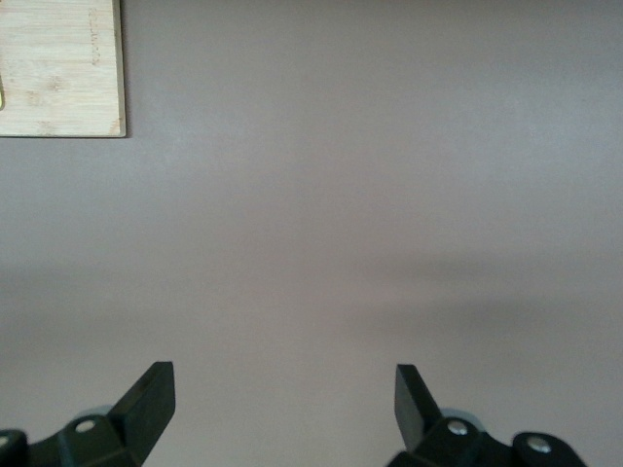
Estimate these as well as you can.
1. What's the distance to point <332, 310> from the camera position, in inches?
21.3 in
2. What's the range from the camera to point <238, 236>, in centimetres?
52.4 cm
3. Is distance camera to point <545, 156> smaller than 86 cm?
yes
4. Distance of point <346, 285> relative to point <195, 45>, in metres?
0.381 m
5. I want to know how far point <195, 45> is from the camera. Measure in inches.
19.3 in
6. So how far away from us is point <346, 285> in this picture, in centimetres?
53.5 cm
